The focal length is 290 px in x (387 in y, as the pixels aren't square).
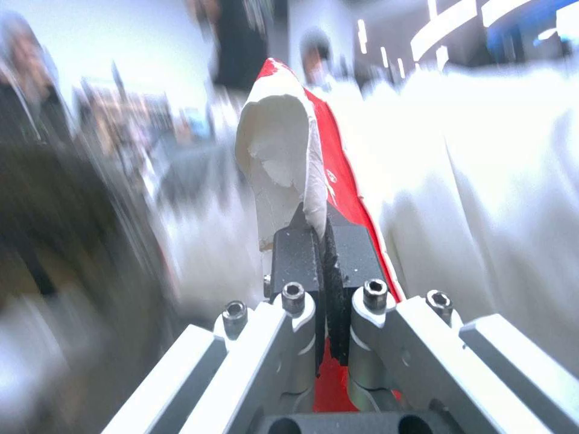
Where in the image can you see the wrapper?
[290, 150]

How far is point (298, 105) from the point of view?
5.02 inches
